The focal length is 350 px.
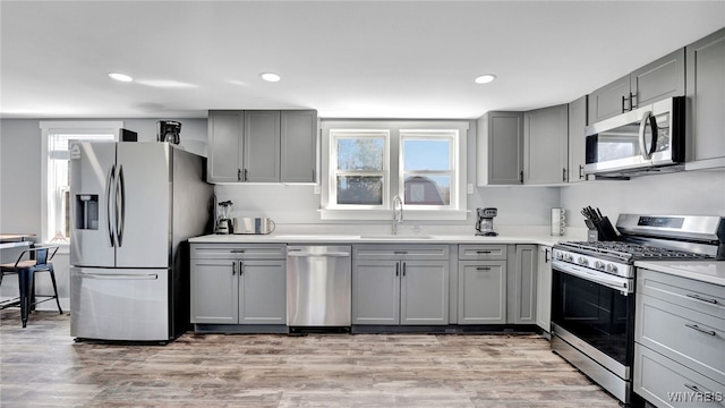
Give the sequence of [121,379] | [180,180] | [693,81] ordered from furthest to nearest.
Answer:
1. [180,180]
2. [121,379]
3. [693,81]

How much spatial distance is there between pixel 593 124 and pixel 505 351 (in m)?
2.04

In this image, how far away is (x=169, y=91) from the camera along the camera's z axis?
3.08 meters

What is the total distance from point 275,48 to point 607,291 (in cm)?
264

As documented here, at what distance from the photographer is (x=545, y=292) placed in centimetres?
325

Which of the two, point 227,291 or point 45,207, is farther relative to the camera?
point 45,207

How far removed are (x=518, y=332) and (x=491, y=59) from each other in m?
2.54

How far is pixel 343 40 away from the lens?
210 centimetres

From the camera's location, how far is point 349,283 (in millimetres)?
3363

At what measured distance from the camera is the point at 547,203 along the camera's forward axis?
158 inches

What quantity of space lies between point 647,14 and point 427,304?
2.62 meters

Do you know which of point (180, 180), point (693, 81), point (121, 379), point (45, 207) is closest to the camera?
point (693, 81)

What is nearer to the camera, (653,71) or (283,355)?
(653,71)

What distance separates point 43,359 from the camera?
110 inches

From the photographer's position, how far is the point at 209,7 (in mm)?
1773

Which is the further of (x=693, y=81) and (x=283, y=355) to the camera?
(x=283, y=355)

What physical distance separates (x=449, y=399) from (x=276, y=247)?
1.96m

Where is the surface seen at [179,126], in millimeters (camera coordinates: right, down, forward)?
(-1872, -794, 3625)

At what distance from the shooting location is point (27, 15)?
1.86m

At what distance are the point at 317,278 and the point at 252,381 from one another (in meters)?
1.09

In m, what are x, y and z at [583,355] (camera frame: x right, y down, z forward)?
(1.59, 1.08, 2.54)

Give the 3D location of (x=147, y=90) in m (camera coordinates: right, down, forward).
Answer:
(-1.85, -0.98, 3.05)

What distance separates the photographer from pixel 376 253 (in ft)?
11.1
